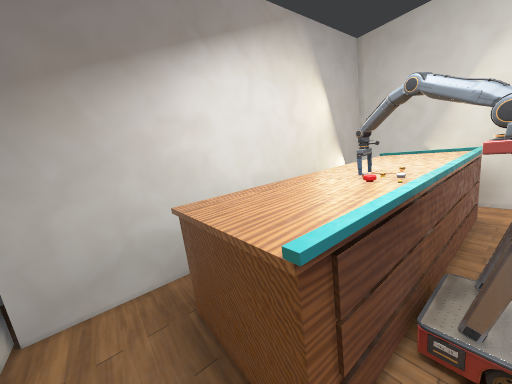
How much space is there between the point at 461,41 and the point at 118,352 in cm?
441.6

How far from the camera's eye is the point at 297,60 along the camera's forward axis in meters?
2.630

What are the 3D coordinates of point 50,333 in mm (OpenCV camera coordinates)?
(-1370, 943, 1418)

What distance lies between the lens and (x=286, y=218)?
2.784ft

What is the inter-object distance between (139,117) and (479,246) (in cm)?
301.0

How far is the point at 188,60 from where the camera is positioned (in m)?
1.834

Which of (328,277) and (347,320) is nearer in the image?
(328,277)

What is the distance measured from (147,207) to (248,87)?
1542mm

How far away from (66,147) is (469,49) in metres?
4.137

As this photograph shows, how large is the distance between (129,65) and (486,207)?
411.1 centimetres

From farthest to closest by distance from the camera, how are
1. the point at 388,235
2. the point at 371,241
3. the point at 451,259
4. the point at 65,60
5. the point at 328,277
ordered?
the point at 451,259 > the point at 65,60 > the point at 388,235 > the point at 371,241 > the point at 328,277

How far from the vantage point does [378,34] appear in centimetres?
316.1

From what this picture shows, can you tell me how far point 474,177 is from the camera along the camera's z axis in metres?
1.955

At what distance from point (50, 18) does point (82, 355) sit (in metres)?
2.039

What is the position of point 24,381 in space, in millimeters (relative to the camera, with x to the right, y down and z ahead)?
(-1220, 999, 1121)

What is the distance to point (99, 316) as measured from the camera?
1.551 meters

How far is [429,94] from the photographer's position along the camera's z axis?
3.302ft

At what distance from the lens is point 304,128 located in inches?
110.17

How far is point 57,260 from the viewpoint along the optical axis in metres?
1.413

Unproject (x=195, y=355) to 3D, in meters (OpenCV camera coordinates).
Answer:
(-0.326, 0.881, 1.146)

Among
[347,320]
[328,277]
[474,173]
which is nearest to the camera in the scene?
[328,277]

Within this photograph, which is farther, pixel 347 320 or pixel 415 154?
pixel 415 154
